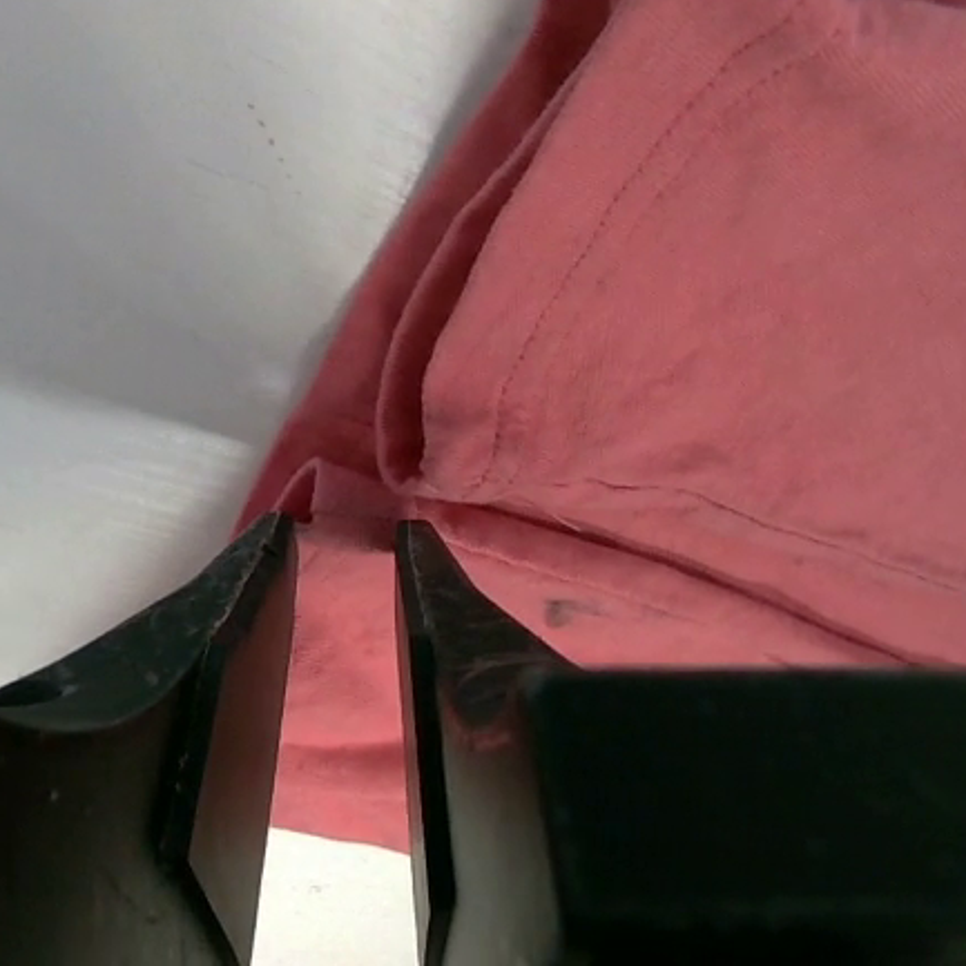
Query: Along the approach direction, how far must the gripper still advance to reach the fabric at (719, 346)? Report lengths in centimetres. Return JSON.
Result: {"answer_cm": 3.1}
Query: Which way, and how far, should the hand shift sideways to be centered on the fabric? Report lengths in centimetres. Return JSON. Use signs: + is right.
Result: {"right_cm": 6.7}
